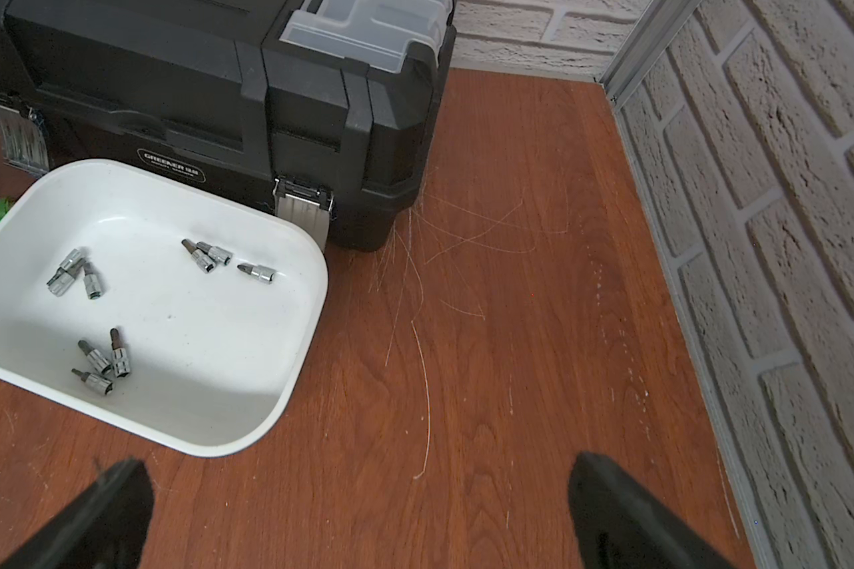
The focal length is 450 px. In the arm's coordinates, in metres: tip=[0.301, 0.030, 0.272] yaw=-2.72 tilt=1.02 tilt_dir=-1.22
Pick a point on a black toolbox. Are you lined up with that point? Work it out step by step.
Black toolbox: pixel (182, 29)
Going straight down, the gripper lands at: (325, 515)
Offset right in the picture ~ -0.109 m
Offset up in the picture ~ 0.245 m
Picture right, in the arm's axes = (cos(yaw), sin(yaw)) = (cos(-2.72), sin(-2.72)) = (-0.912, -0.409)
Picture up, in the arm's axes = (-sin(yaw), cos(yaw)) = (0.409, -0.912)
Move = offset right * picture right + offset up * picture up = -0.109 * (-0.912, -0.409) + 0.245 * (0.409, -0.912) = (0.200, -0.179) m
New position = tip + move = (0.301, 0.030) + (0.200, -0.179) = (0.501, -0.149) m
Distance to move = sqrt(0.200**2 + (-0.179)**2) = 0.268 m
Lined up (within 0.02 m)? 0.268 >= 0.02, so no
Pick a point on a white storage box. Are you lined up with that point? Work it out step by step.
White storage box: pixel (218, 332)
Going straight down, the gripper lands at: (325, 515)
Offset right in the picture ~ -0.093 m
Offset up in the picture ~ 0.120 m
Picture right, in the arm's axes = (cos(yaw), sin(yaw)) = (cos(-2.72), sin(-2.72)) = (-0.912, -0.409)
Picture up, in the arm's axes = (-sin(yaw), cos(yaw)) = (0.409, -0.912)
Move = offset right * picture right + offset up * picture up = -0.093 * (-0.912, -0.409) + 0.120 * (0.409, -0.912) = (0.134, -0.071) m
New position = tip + move = (0.301, 0.030) + (0.134, -0.071) = (0.435, -0.041) m
Distance to move = sqrt(0.134**2 + (-0.071)**2) = 0.152 m
Lined up (within 0.02 m)? 0.152 >= 0.02, so no
